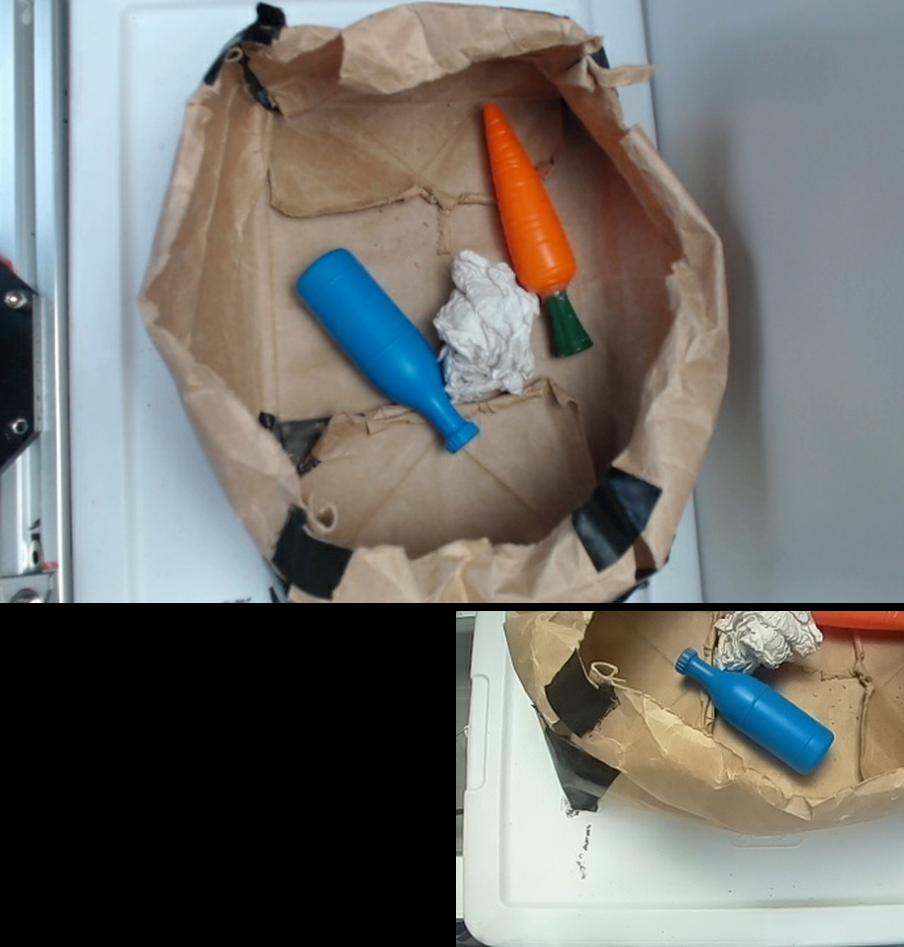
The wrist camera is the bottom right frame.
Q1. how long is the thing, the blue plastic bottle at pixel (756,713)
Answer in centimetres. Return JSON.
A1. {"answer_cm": 11.3}

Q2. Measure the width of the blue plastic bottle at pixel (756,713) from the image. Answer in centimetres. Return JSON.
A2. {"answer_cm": 3.3}

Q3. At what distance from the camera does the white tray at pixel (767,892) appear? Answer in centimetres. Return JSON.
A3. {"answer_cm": 28.6}

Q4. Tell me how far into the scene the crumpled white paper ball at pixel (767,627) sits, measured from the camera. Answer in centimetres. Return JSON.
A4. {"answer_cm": 26.0}

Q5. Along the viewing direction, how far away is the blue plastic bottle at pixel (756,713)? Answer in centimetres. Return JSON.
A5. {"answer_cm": 27.4}

